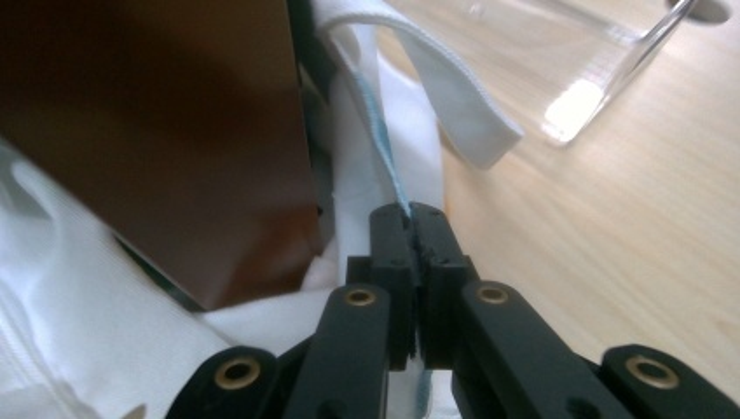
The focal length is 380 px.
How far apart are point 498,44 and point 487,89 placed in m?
0.05

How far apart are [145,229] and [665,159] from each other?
0.943ft

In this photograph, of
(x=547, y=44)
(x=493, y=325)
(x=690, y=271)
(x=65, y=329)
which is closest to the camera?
(x=493, y=325)

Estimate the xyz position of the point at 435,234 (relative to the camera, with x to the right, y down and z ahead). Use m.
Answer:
(0.016, 0.006, 0.092)

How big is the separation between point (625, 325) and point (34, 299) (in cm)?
27.8

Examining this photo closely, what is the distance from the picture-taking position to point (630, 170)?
0.23m

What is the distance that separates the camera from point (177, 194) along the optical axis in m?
0.11

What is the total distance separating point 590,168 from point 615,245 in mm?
53

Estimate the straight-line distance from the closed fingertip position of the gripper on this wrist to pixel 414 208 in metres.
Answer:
0.009

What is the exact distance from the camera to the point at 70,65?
0.238 ft

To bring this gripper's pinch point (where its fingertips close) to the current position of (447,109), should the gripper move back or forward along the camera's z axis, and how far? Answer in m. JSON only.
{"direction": "forward", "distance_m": 0.066}

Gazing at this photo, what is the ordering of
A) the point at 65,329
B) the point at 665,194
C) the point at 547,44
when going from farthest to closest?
the point at 547,44 > the point at 665,194 > the point at 65,329

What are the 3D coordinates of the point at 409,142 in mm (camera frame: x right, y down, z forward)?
(23, -39, 219)

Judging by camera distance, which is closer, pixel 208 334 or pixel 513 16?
pixel 208 334

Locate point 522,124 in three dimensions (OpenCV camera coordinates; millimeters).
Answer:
(103, -57, 255)

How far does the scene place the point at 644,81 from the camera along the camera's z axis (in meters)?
0.28

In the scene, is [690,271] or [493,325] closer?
[493,325]

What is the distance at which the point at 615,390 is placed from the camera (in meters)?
0.06

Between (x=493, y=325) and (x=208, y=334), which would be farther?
(x=208, y=334)

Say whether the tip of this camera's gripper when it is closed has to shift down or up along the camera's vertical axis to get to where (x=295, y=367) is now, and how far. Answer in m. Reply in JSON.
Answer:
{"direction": "down", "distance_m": 0.019}

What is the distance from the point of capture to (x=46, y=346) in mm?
165

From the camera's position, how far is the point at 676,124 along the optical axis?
0.833 ft

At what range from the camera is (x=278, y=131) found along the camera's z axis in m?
0.11

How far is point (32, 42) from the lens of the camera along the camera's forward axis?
0.219 ft

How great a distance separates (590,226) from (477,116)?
101mm

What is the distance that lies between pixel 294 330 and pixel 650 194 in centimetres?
21.9

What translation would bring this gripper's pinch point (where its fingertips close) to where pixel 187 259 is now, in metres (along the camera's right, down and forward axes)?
(-0.074, 0.011, 0.024)
